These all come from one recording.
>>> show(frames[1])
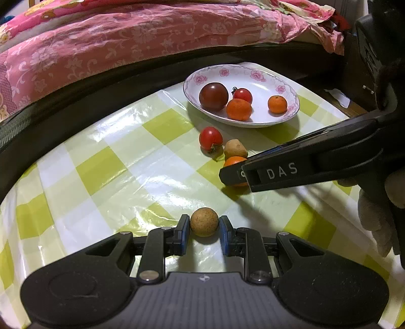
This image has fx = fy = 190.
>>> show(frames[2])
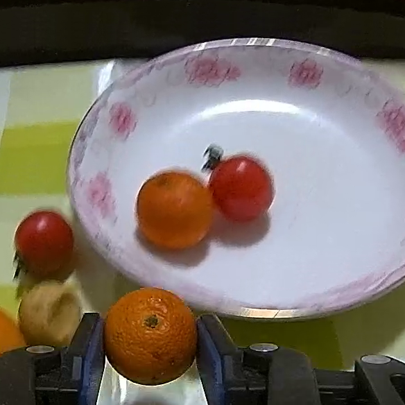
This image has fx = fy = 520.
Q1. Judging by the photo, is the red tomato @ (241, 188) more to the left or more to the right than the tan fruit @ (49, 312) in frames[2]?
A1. right

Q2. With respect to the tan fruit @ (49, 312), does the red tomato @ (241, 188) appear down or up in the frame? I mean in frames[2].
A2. up

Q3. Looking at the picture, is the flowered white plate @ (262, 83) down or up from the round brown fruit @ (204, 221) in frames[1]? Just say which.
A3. up

